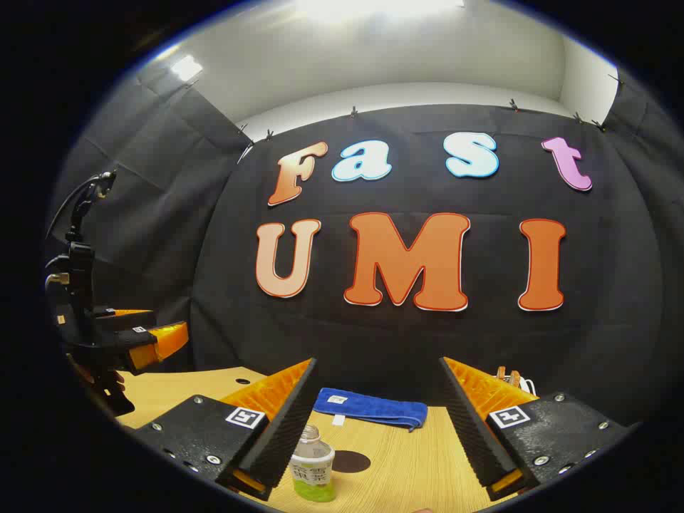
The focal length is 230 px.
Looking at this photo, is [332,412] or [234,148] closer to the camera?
[332,412]

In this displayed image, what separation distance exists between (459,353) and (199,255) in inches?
42.94

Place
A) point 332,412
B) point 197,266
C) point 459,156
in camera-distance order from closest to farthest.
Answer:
point 332,412
point 459,156
point 197,266

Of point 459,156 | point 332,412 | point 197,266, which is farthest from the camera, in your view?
point 197,266

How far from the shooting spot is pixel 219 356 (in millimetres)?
730

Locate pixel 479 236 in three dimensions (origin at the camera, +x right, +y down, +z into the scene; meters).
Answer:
(0.361, -0.064, 0.522)

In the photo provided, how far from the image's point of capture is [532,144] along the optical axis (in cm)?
56.6

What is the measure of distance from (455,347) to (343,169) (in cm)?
77.7

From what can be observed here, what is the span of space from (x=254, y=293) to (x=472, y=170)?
34.77 inches

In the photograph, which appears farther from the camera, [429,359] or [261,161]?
[261,161]

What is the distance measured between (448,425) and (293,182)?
1072 millimetres

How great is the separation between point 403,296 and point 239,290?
58.7 cm

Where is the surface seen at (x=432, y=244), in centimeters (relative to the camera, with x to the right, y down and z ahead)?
(23.7, -3.9, 56.8)

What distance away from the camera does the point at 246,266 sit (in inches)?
31.52

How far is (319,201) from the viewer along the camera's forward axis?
0.79m

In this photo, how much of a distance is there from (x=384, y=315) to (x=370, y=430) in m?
0.35

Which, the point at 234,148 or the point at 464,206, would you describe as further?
the point at 234,148

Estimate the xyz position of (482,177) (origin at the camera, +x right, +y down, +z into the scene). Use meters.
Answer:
(0.435, -0.296, 0.588)

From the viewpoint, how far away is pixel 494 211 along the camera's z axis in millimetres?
528

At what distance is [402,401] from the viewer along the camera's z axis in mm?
517

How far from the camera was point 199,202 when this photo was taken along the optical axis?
937mm

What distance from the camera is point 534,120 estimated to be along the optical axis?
612 millimetres

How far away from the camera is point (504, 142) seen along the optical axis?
617mm
